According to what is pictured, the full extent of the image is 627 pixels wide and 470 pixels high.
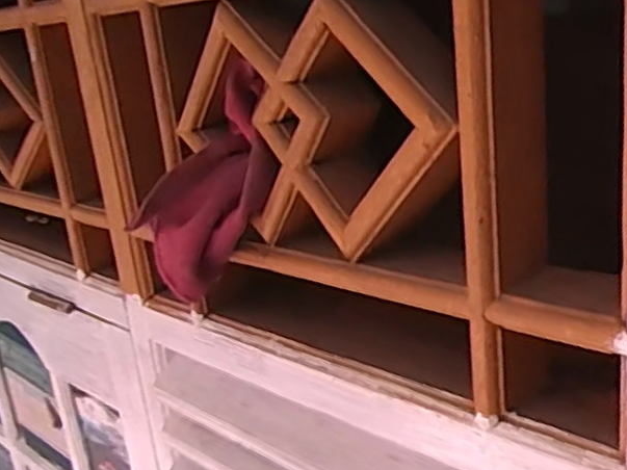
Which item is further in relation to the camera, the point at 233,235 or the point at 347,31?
the point at 233,235

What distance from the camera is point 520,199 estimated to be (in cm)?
36.7

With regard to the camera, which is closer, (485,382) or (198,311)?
(485,382)

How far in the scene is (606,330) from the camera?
1.097 feet

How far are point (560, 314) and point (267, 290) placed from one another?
0.33 m

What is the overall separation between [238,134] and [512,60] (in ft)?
0.69

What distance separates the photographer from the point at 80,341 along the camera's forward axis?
0.77 metres

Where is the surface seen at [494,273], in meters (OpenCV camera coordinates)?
(0.090, 0.019, 0.368)

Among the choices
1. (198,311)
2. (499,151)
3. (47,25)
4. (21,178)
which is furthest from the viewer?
(21,178)

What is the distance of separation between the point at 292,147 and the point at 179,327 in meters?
0.25

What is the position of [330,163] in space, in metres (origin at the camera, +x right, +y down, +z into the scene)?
(0.010, -0.044, 0.450)

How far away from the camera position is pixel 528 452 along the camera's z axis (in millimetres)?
385

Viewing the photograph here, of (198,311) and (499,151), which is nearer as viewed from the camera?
(499,151)

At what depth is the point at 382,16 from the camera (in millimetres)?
396

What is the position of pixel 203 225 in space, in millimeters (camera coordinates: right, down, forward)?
(-71, -6, 475)

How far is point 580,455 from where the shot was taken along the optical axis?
362mm

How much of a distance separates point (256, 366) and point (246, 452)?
0.326 ft

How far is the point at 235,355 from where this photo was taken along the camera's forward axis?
0.54 metres

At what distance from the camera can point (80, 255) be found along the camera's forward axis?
0.71m

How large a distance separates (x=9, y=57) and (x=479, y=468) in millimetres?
616

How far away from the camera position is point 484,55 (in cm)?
33.9

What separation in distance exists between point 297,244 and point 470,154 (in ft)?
0.56

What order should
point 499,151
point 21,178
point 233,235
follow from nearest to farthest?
point 499,151, point 233,235, point 21,178
